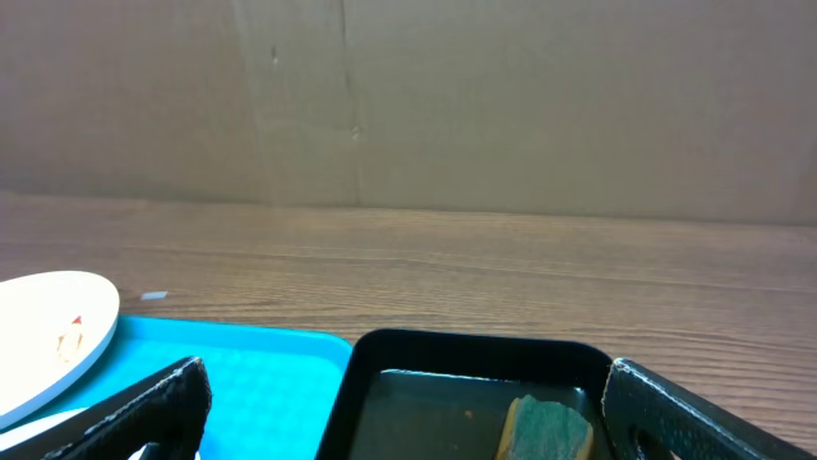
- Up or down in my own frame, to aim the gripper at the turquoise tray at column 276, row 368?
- Go down.
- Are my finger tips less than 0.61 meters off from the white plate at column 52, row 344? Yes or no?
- yes
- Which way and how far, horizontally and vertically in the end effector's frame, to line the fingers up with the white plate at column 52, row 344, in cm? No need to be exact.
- It's 31 centimeters to the left and 17 centimeters down.
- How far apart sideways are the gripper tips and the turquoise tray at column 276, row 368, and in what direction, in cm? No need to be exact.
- Close to 11 centimeters to the left.
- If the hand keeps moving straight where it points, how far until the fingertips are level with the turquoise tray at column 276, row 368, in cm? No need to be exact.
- About 20 centimeters along the axis.
